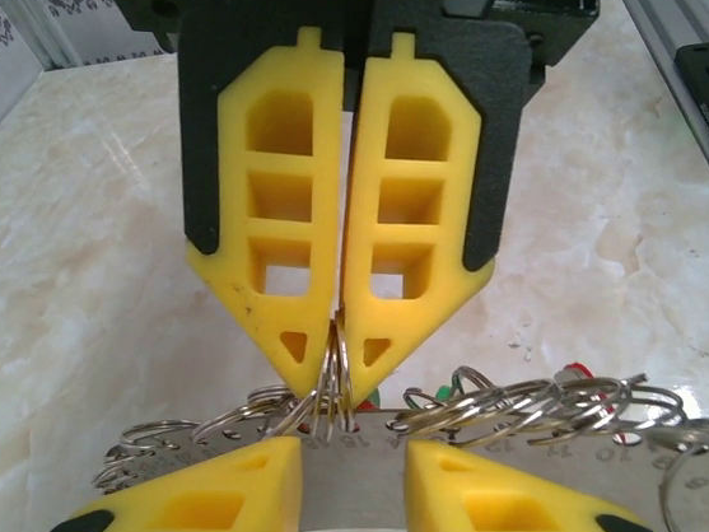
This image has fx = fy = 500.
<question>Camera distance of the spot at (93,111)?
Options: 1180 millimeters | 2439 millimeters | 571 millimeters | 5042 millimeters</question>
<answer>571 millimeters</answer>
<question>Need depth of the spot at (220,209) from the camera.
Options: 82 millimeters | 36 millimeters | 24 millimeters | 55 millimeters</question>
<answer>82 millimeters</answer>
<question>At what distance from the camera does the spot at (204,143) appear?
Options: 114 millimeters | 161 millimeters | 80 millimeters | 56 millimeters</question>
<answer>80 millimeters</answer>
<question>depth check: the spot at (273,145) vs the spot at (181,238), which is farther
Options: the spot at (273,145) | the spot at (181,238)</question>
<answer>the spot at (181,238)</answer>
<question>Could you check if the spot at (343,388) is closer to the camera than 40 millimeters?
Options: No | Yes</question>
<answer>No</answer>
<question>Judge whether the spot at (140,47) lies more than 400 millimeters away from the camera.
Options: Yes | No</question>
<answer>Yes</answer>
<question>The spot at (343,388) to the spot at (181,238), how far?
Options: 1652 millimeters | 979 millimeters | 343 millimeters | 580 millimeters</question>
<answer>343 millimeters</answer>
